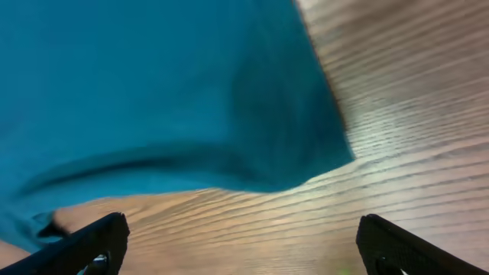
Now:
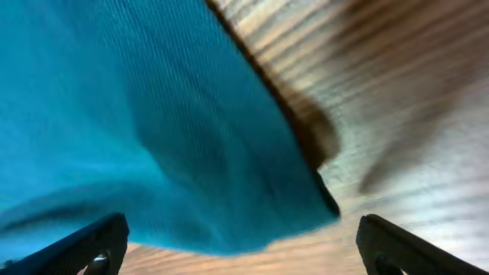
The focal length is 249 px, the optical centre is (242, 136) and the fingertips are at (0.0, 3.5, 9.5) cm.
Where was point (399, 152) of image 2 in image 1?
[385, 130]
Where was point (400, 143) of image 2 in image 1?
[387, 124]
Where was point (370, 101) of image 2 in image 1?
[378, 98]
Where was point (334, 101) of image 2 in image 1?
[358, 96]
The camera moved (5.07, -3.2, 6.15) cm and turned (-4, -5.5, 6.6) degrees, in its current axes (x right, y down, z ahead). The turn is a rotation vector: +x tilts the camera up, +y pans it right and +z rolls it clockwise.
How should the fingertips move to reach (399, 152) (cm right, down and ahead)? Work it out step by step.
In image 1: (385, 130)
Lens distortion: small
Without the rotation = (385, 130) rotated by (4, 5.5, -6.6) degrees = (417, 93)
Disparity in y = 93 - 152 = -59 px
Pixels from centre = 93 - 136 = -43 px
Depth = (focal length * move down - pixels from centre * move ahead) / disparity = (249 * (-3.2) - (-43) * 6.15) / (-59) = (-796.8 - (-264.45)) / (-59) = -532.35 / (-59) = 9.0 cm
Right of the camera = (x - centre x) * depth / focal length = (399 - 242) * 9.0 / 249 = 5.7 cm
Down from the camera = (y - centre y) * depth / focal length = (152 - 136) * 9.0 / 249 = 0.6 cm
Offset = (right, down, depth) - fingertips = (5.7, 0.6, 9.0) - (0.0, 3.5, 9.5) = (5.7, -2.9, -0.5) cm
Would closing now pinch that exact spot? no
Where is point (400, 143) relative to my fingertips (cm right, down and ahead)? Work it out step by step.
In image 1: (387, 124)
Lens distortion: small
Without the rotation = (387, 124) rotated by (4, 5.5, -6.6) degrees = (419, 86)
Disparity in y = 86 - 143 = -57 px
Pixels from centre = 86 - 136 = -50 px
Depth = (focal length * move down - pixels from centre * move ahead) / disparity = (249 * (-3.2) - (-50) * 6.15) / (-57) = (-796.8 - (-307.5)) / (-57) = -489.3 / (-57) = 8.6 cm
Right of the camera = (x - centre x) * depth / focal length = (400 - 242) * 8.6 / 249 = 5.5 cm
Down from the camera = (y - centre y) * depth / focal length = (143 - 136) * 8.6 / 249 = 0.2 cm
Offset = (right, down, depth) - fingertips = (5.5, 0.2, 8.6) - (0.0, 3.5, 9.5) = (5.5, -3.3, -0.9) cm
Would closing now pinch that exact spot? no
